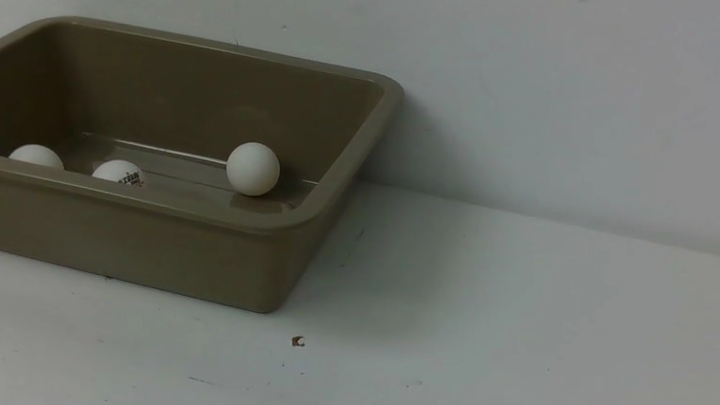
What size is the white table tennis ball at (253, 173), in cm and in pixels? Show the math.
Actual span ≈ 4.0 cm
Edges: (253, 142), (253, 195)
Span in the image = 195 - 142 = 53 px
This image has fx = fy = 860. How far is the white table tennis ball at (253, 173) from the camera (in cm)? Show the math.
Depth = focal length × actual span / span in the image = 860 × 4.0 / 53 = 64.9 cm
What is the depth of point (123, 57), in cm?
67.9
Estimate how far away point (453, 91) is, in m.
0.638
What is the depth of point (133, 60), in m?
0.677
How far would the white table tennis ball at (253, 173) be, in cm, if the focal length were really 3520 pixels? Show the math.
Depth = focal length × actual span / span in the image = 3520 × 4.0 / 53 = 265.7 cm
